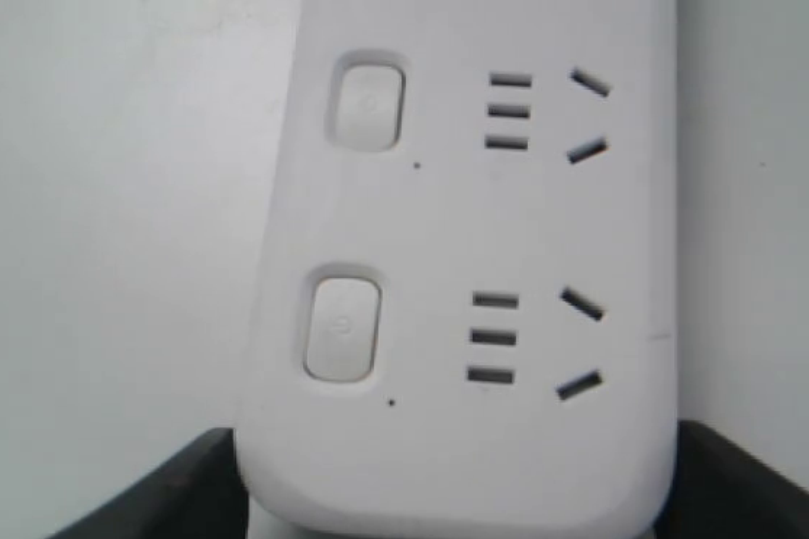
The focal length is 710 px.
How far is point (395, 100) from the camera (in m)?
0.118
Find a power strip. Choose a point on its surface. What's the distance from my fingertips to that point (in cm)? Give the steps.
Where the fingertips would meet: pixel (456, 505), depth ≈ 12.0 cm
Power strip: pixel (460, 368), depth ≈ 10.5 cm
Ahead = object depth − fingertip depth = 10.5 − 12.0 = -1.5 cm
Right of the fingertips ≈ 0.0 cm
Down from the fingertips ≈ -2.4 cm
Total distance = √(ahead² + right² + down²) = √((-1.5)² + 0.0² + (-2.4)²) = 2.8 cm
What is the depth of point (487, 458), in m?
0.102
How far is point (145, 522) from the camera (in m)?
0.085
